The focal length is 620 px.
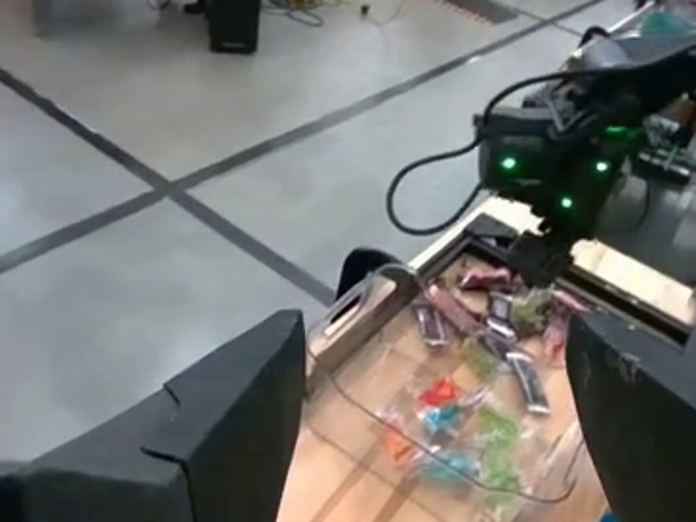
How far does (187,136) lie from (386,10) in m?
2.385

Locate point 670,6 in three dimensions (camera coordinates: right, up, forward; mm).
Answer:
(1122, 886, 2031)

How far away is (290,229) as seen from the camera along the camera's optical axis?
7.493 ft

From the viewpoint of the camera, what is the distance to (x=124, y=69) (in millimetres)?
3075

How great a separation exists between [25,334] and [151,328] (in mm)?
323

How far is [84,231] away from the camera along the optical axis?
6.902 feet

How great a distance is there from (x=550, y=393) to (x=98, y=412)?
4.123 feet

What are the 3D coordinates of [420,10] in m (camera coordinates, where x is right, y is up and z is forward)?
(0.556, 1.907, 4.583)

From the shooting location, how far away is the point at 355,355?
68.7cm

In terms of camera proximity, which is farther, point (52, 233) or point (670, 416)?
point (52, 233)

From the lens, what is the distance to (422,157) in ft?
9.416

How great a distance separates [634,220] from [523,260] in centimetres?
223.7

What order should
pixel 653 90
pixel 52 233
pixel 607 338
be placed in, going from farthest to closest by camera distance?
pixel 52 233, pixel 653 90, pixel 607 338

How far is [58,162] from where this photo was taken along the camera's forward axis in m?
2.390

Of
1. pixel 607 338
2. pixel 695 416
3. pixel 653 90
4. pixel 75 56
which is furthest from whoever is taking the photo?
pixel 75 56

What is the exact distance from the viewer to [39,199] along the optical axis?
220.0cm

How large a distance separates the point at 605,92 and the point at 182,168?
219.2 cm

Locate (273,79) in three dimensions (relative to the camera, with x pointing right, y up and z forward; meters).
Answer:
(-0.387, 0.965, 3.258)

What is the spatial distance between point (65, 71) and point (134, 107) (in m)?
0.459

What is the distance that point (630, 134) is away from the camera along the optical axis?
51.0 centimetres

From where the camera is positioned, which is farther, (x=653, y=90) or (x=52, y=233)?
(x=52, y=233)

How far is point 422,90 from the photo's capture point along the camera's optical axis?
136.06 inches

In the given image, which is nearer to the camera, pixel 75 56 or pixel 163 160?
pixel 163 160
